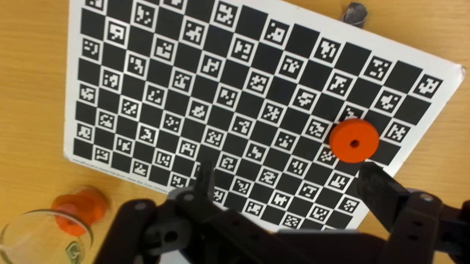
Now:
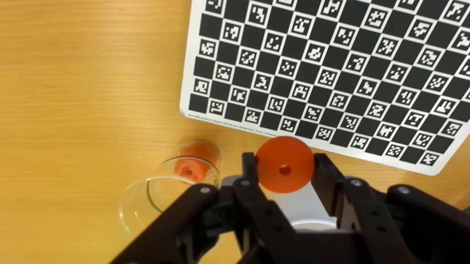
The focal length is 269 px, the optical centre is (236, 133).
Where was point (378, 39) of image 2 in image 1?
[262, 104]
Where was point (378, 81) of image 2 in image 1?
[267, 147]
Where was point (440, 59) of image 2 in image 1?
[328, 132]
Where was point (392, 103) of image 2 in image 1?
[283, 171]
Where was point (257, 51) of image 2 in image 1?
[139, 102]
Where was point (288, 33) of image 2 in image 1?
[169, 87]
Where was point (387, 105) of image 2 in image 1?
[279, 173]
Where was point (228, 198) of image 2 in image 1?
on the gripper
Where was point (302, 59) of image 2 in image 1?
[186, 116]
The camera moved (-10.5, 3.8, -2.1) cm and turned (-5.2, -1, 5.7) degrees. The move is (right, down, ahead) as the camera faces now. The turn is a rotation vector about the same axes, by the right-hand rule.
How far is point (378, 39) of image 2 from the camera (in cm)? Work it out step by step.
In image 1: (262, 104)
Lens distortion: small
Corrected for the turn = (262, 104) rotated by (5.2, 1, -5.7) degrees = (263, 76)
Parallax in x = 263 - 378 = -115 px
Pixels from centre = 263 - 236 = 27 px
Depth = (focal length × move right - pixels from centre × move ahead) / parallax = (269 × (-10.5) - 27 × (-2.1)) / (-115) = (-2824.5 - (-56.7)) / (-115) = -2767.8 / (-115) = 24.1 cm
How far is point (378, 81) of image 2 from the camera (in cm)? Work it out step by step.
In image 1: (267, 147)
Lens distortion: small
Corrected for the turn = (267, 147) rotated by (5.2, 1, -5.7) degrees = (272, 119)
Parallax in x = 272 - 378 = -106 px
Pixels from centre = 272 - 236 = 36 px
Depth = (focal length × move right - pixels from centre × move ahead) / parallax = (269 × (-10.5) - 36 × (-2.1)) / (-106) = (-2824.5 - (-75.6)) / (-106) = -2748.9 / (-106) = 25.9 cm
